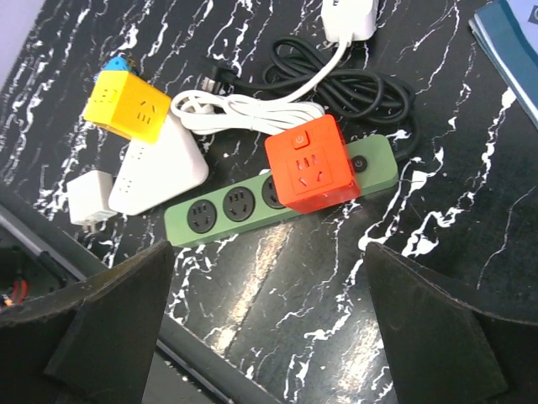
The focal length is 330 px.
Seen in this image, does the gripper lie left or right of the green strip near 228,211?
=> Right
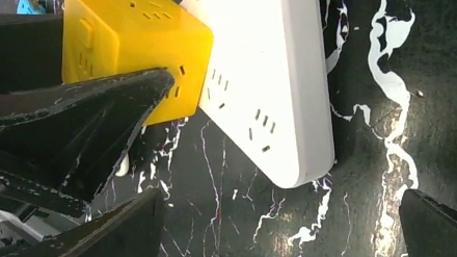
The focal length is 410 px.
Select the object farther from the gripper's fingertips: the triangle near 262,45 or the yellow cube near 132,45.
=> The yellow cube
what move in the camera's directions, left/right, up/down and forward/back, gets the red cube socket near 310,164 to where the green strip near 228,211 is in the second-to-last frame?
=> Left: 75 mm, then down: 38 mm, then forward: 86 mm
